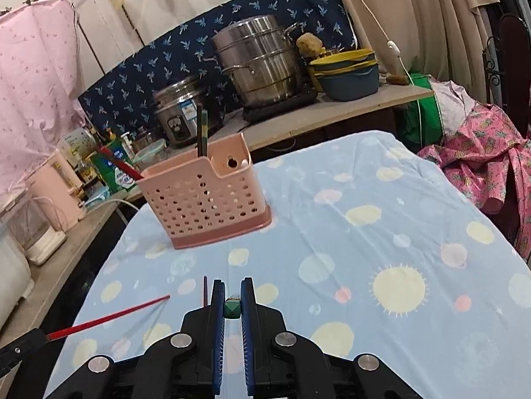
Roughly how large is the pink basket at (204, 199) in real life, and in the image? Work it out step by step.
Actual span ≈ 16.0 cm
Edges: (187, 151), (220, 240)
Apparent span = √((220 - 187)² + (240 - 151)²) = 95 px
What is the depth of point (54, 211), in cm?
73.7
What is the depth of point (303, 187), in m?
0.476
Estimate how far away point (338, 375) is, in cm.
6.5
